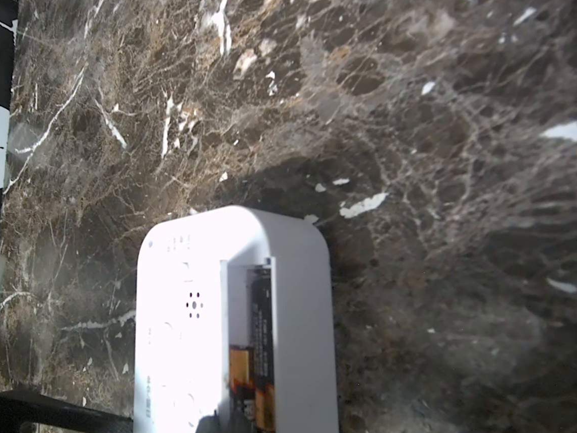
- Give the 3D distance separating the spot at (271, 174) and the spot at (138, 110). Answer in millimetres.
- ~144 mm
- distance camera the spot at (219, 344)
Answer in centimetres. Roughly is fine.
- ~11 cm
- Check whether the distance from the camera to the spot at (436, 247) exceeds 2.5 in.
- yes
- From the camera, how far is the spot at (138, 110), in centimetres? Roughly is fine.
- ~25 cm
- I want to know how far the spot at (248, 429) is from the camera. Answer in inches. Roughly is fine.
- ~3 in
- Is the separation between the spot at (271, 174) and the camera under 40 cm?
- yes
